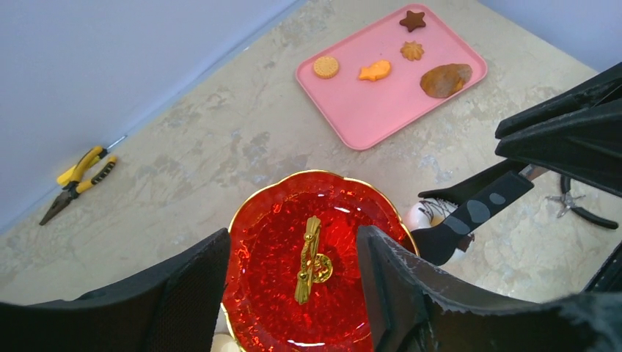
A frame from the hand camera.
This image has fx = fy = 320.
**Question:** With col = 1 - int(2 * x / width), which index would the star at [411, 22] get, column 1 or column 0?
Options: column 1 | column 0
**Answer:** column 0

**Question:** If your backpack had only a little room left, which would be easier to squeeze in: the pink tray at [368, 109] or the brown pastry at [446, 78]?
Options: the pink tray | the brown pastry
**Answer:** the brown pastry

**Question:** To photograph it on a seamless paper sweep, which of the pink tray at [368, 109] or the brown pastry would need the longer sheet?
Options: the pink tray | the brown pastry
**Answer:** the pink tray

